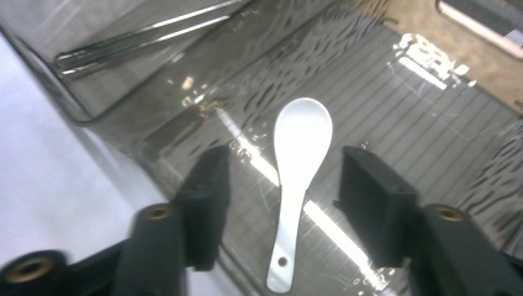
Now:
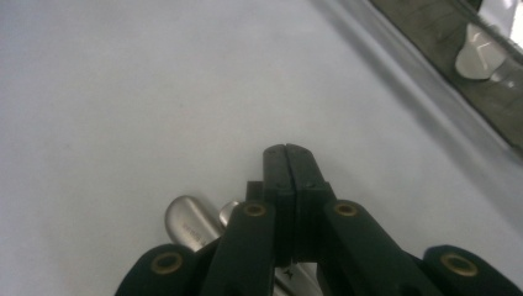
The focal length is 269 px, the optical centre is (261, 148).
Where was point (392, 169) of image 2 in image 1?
out of view
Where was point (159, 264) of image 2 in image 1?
on the gripper
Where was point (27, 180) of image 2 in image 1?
out of view
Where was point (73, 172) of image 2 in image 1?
out of view
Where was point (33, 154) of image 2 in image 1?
out of view
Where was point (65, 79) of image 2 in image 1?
out of view
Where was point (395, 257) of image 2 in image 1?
on the gripper
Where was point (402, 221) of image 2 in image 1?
out of view
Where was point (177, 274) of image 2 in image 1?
on the gripper
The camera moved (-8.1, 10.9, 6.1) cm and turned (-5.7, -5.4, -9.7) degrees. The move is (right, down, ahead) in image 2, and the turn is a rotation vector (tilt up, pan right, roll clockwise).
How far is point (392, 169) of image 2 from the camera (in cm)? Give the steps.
Same point in image 1: out of view, so can't triangulate
Depth by eye: about 11.7 cm
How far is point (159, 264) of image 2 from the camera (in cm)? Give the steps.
Same point in image 1: it moves with the camera, so can't triangulate
Depth by eye: about 5.6 cm
